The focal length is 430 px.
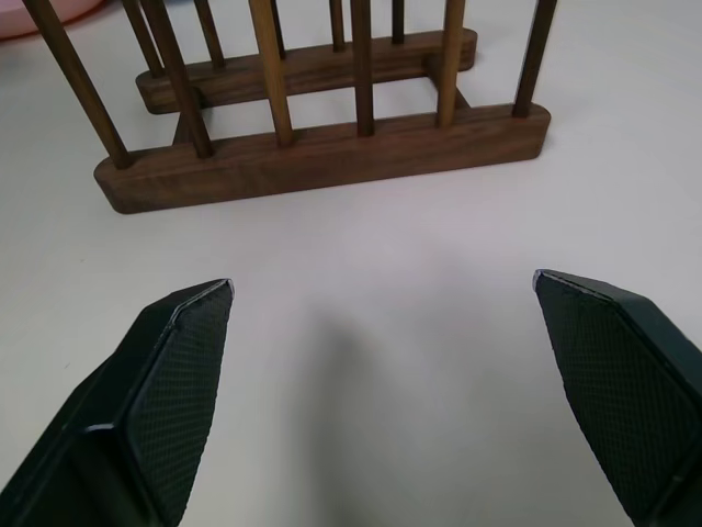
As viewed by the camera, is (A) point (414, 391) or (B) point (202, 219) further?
(B) point (202, 219)

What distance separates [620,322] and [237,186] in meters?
0.169

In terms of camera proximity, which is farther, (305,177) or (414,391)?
(305,177)

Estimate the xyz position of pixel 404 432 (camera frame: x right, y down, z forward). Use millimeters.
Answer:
(17, 49, 127)

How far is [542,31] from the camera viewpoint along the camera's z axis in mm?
174

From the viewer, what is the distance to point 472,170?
209 mm

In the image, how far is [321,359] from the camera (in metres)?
0.145

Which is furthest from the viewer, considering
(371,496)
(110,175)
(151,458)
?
(110,175)

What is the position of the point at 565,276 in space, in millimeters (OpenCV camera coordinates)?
(47, 3, 92)

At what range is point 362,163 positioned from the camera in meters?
0.200

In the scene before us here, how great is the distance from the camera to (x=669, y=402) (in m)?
0.060

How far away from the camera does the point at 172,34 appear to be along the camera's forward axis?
16.4 centimetres

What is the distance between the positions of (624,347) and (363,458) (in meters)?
0.080

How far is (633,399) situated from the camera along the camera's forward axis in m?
0.067

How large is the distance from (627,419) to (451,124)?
0.160 meters

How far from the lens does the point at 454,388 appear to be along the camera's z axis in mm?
131

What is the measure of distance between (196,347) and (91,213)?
175 millimetres

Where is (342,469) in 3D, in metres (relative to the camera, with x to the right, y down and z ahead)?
(-0.001, 0.058, 0.122)

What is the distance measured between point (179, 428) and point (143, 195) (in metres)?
0.159

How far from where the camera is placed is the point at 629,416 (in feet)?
0.223

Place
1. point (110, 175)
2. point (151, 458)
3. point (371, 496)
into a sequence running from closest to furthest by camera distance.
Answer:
point (151, 458)
point (371, 496)
point (110, 175)

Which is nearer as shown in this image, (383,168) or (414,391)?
(414,391)

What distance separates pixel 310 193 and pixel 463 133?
0.076m
